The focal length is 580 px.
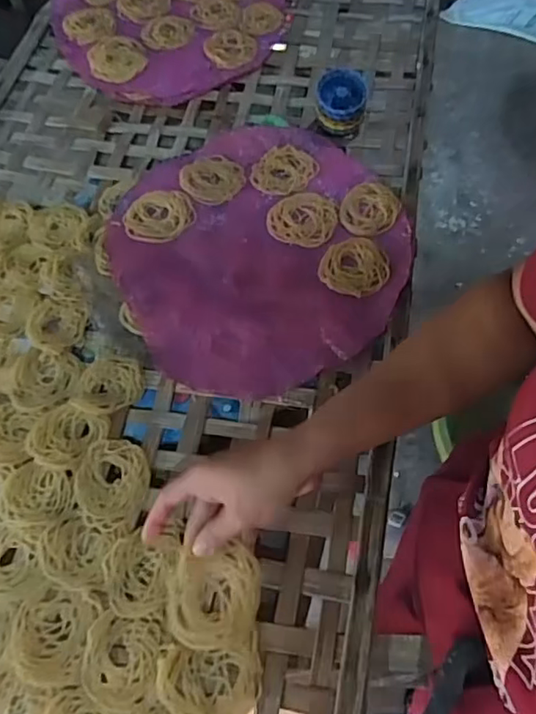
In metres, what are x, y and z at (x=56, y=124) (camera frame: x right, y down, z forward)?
(-0.282, -0.319, 0.803)

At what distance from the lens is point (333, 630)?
0.479 metres

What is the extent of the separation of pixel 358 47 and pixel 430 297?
942 millimetres

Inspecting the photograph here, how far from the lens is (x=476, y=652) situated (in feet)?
1.297

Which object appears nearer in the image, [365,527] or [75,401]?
[365,527]

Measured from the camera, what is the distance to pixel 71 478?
574 mm

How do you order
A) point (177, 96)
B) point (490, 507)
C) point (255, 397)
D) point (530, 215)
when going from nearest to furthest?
point (490, 507) < point (255, 397) < point (177, 96) < point (530, 215)

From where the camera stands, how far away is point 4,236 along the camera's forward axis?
720mm

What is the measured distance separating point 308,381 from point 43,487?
263mm

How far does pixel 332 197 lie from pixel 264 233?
0.307 feet

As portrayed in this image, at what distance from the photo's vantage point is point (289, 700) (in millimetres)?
464

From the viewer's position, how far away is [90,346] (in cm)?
65.0

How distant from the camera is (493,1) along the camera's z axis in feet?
6.843

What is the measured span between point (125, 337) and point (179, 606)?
0.916ft

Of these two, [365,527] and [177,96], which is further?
[177,96]

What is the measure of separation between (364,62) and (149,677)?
753 millimetres

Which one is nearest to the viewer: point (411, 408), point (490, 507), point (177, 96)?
point (490, 507)

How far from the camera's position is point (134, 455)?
57.4 cm

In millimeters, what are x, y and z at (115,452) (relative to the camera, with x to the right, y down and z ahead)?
(-140, 88, 578)

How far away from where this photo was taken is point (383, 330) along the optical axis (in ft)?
1.921

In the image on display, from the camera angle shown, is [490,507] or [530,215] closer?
[490,507]

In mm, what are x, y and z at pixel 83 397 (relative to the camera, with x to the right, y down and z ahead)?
(-179, 37, 607)

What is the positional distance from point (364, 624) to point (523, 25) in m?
2.361
